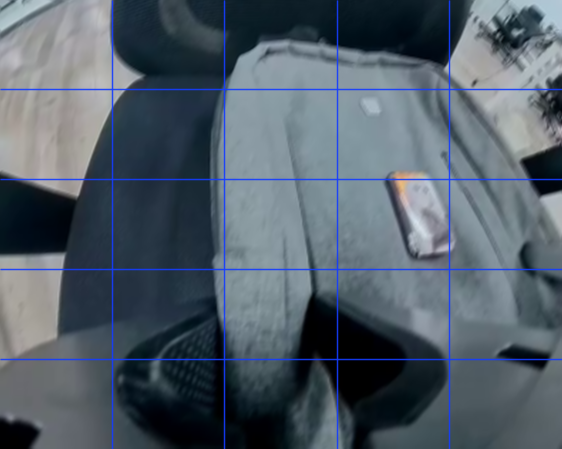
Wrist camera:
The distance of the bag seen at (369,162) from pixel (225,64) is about 20cm.
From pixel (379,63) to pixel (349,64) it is 4cm.
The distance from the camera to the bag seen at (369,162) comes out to 15cm.
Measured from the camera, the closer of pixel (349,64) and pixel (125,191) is pixel (125,191).
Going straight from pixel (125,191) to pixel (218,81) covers 15cm.
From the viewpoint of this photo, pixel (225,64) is 21cm away.
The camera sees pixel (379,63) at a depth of 20cm.
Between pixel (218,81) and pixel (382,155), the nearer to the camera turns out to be pixel (382,155).
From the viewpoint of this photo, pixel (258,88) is 13cm away.
